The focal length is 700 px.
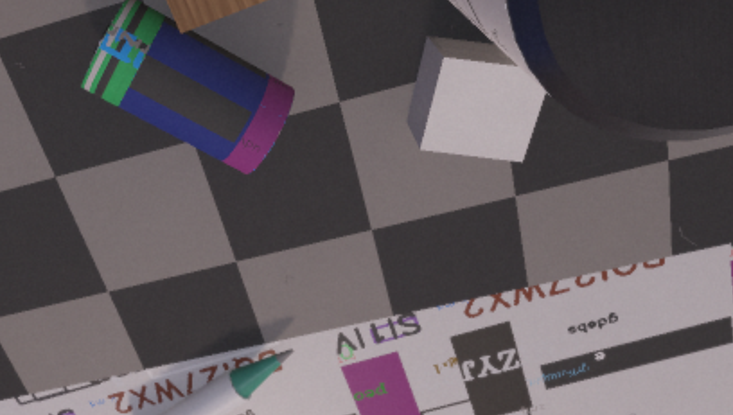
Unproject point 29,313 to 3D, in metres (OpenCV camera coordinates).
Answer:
(-0.140, 0.045, 0.275)

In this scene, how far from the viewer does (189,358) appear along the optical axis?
0.296 m

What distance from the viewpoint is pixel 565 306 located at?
307 mm

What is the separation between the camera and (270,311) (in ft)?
0.949

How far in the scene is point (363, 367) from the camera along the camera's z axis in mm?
311

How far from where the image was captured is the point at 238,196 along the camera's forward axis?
261mm

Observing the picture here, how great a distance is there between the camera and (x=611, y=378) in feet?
1.082

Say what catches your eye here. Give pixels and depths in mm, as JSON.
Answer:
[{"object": "battery", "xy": [189, 87], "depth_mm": 205}, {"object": "marker", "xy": [202, 405], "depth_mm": 292}, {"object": "block", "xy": [473, 101], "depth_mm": 229}]

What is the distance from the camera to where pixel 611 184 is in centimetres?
28.0

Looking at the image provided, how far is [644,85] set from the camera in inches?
5.44

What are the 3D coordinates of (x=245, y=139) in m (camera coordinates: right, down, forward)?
(-0.039, -0.021, 0.215)
